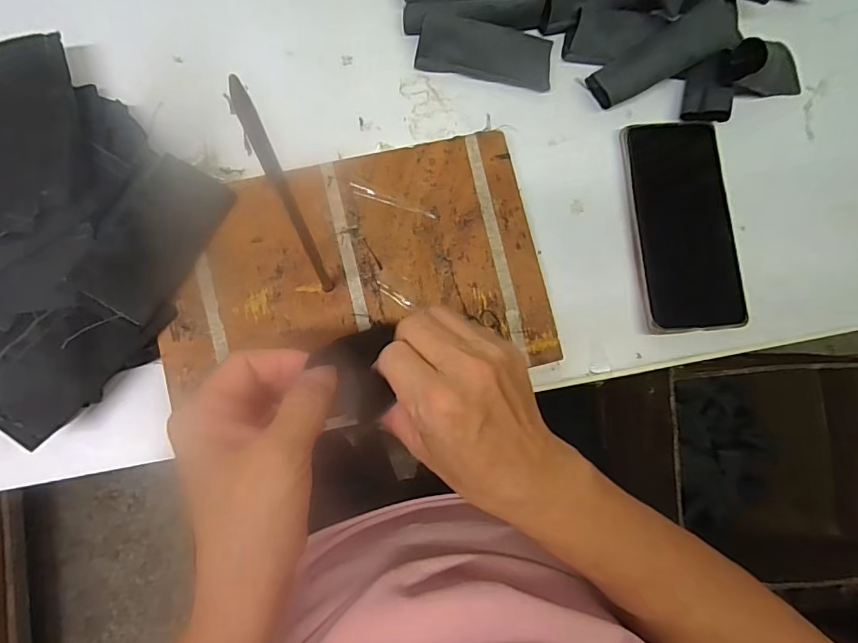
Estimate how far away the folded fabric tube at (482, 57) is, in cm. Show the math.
Opposite edges: (418, 40), (550, 64)
True span ≈ 10.1 cm
Span in pixels = √((550 − 418)² + (64 − 40)²) = 134 px
Focal length ≈ 480 px
Depth = focal length × true span ÷ span in pixels = 480 × 10.1 ÷ 134 = 36.2 cm
